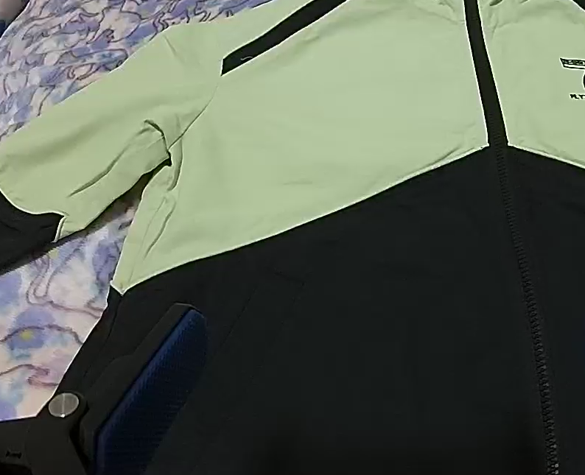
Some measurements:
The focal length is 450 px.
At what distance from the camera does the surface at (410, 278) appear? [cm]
approximately 26.4cm

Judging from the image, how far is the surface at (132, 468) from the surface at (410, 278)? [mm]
approximately 212mm

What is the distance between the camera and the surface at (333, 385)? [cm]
approximately 23.9cm

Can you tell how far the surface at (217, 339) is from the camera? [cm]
approximately 27.0cm

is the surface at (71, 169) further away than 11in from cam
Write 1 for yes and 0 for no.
1

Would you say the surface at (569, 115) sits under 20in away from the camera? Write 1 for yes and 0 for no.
1

